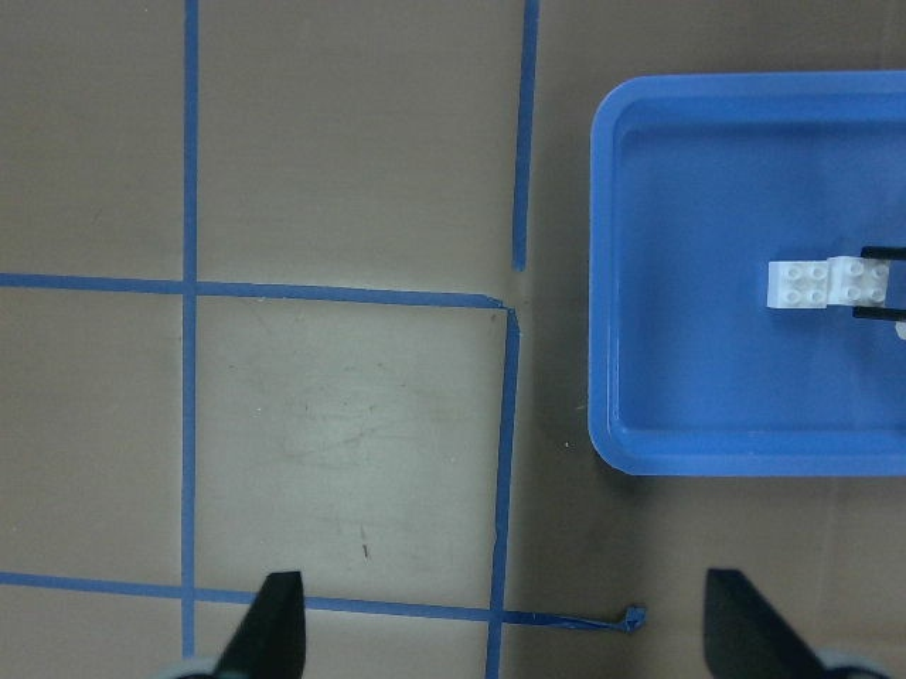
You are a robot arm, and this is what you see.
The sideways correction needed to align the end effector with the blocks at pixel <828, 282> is 23.6 centimetres right.
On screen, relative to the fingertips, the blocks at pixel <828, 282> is higher.
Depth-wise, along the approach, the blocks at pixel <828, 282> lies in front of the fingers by 29.3 centimetres.
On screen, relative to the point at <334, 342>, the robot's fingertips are lower.
